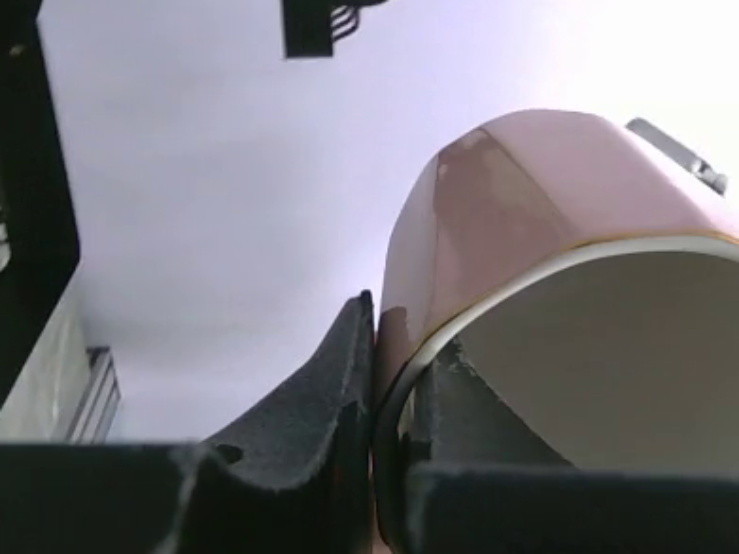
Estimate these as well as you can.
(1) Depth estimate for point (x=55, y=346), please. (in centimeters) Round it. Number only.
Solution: 72
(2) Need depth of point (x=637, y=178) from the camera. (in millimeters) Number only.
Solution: 126
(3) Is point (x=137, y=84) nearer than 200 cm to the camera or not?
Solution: Yes.
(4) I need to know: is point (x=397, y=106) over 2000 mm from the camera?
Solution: No.
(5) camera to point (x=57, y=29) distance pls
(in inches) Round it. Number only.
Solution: 28
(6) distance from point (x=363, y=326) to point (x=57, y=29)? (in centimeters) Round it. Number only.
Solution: 71
